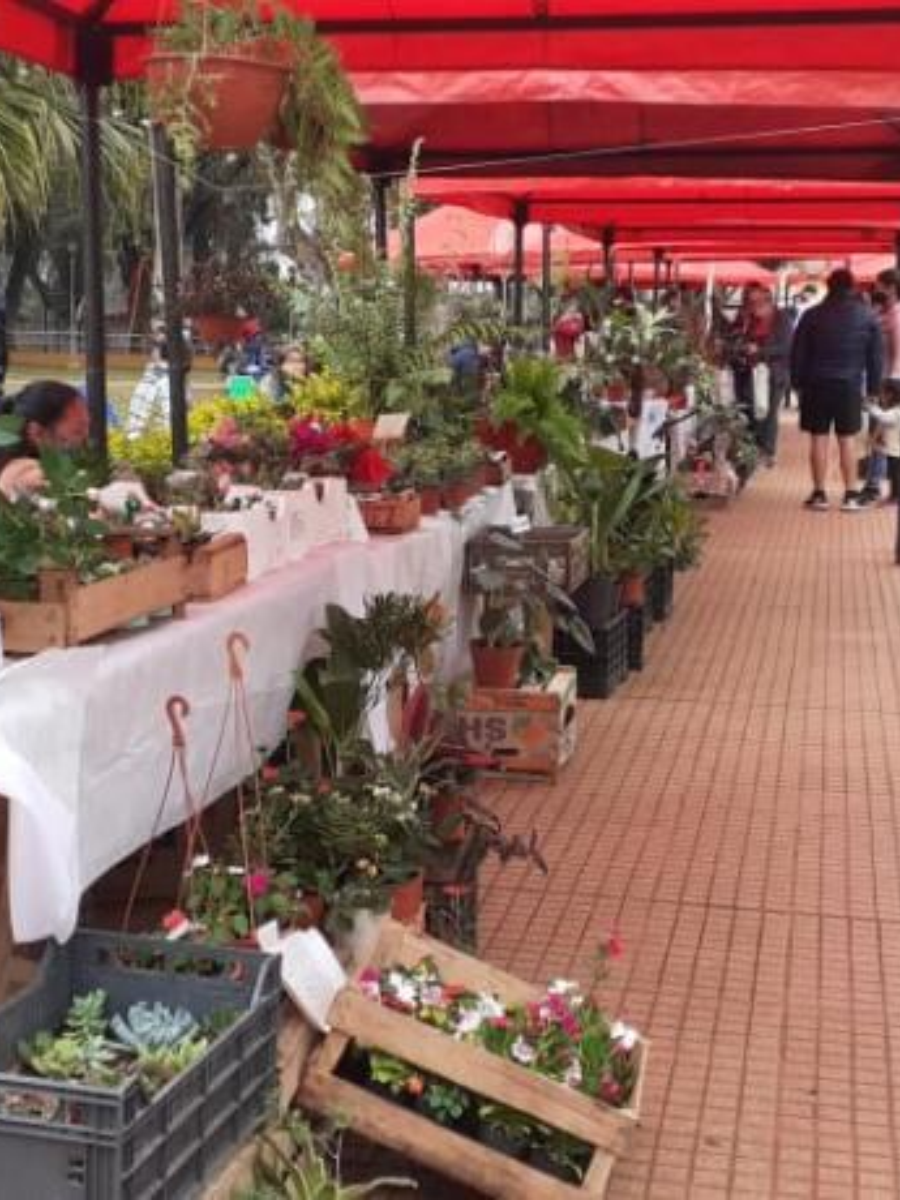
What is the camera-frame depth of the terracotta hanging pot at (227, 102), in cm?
431.2
